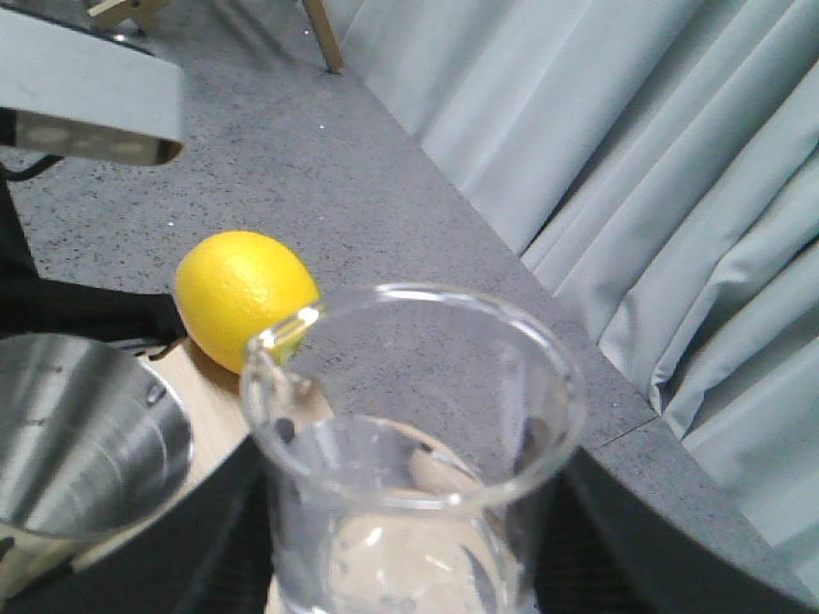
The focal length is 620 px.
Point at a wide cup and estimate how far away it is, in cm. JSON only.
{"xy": [416, 409], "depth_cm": 12.9}
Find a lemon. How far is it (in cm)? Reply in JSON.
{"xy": [239, 282], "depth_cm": 29.7}
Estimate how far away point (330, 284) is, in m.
0.461
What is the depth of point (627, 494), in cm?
8.7
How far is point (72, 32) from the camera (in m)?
0.136
